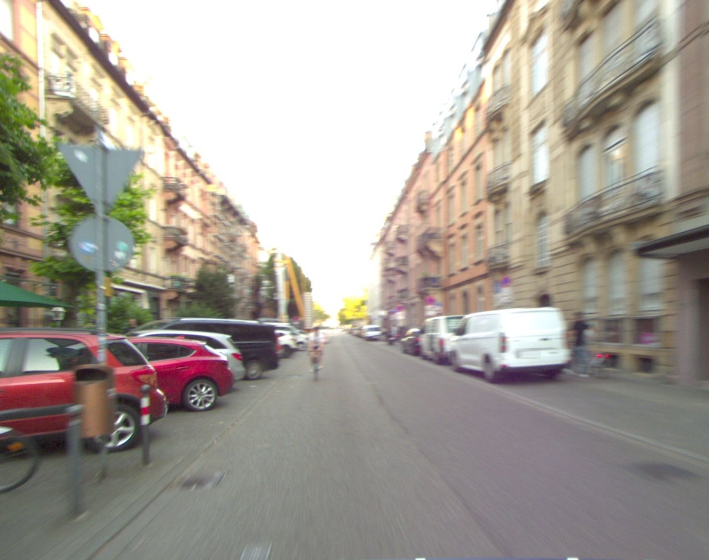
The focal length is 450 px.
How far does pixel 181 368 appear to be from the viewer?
9.04 m

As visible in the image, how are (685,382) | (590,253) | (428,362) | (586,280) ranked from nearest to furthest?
1. (685,382)
2. (590,253)
3. (586,280)
4. (428,362)

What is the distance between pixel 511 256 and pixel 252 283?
179 feet

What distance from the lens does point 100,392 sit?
495cm

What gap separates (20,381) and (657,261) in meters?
11.5

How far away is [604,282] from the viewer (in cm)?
1262

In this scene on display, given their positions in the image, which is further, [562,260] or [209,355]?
[562,260]

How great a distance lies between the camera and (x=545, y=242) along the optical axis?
17.0m

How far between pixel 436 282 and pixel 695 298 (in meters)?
23.8

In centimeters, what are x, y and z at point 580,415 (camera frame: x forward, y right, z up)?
(722, 400, -237)

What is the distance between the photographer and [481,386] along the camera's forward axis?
37.3 ft

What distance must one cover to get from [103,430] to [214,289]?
32.4 m

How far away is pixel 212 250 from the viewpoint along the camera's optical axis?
163 ft

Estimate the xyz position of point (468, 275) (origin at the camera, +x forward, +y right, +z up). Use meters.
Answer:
(26.35, 6.97, 0.25)

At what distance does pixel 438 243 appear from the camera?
32393 millimetres

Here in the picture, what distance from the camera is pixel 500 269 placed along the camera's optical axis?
67.1ft

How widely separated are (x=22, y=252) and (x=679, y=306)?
905 inches

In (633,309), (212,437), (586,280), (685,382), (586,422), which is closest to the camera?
(586,422)

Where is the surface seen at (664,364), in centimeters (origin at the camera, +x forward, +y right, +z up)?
(960, 741, -196)

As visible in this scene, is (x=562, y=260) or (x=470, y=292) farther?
(x=470, y=292)

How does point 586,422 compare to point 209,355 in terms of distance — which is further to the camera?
point 209,355

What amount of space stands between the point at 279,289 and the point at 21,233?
144 feet

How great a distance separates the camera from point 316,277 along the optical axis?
253ft
